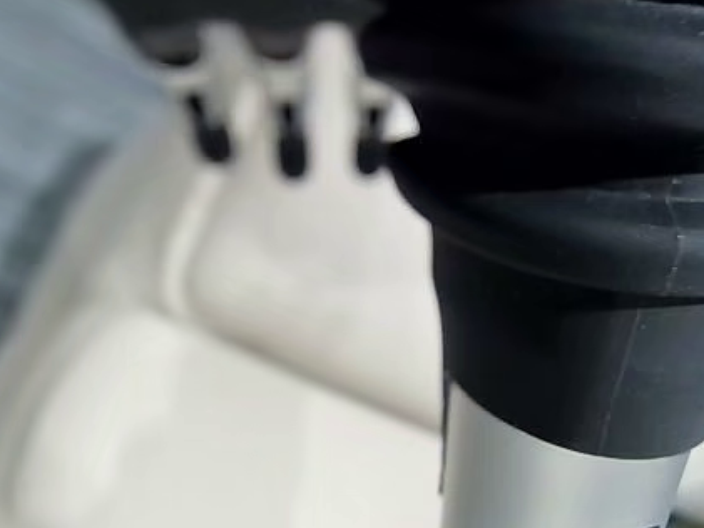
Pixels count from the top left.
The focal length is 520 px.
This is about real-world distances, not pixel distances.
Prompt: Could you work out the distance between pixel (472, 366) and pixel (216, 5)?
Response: about 66 mm

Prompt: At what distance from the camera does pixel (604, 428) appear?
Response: about 76 mm

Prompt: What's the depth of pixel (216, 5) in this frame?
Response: about 75 mm

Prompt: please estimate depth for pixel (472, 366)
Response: about 83 mm

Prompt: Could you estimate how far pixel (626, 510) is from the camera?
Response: about 82 mm

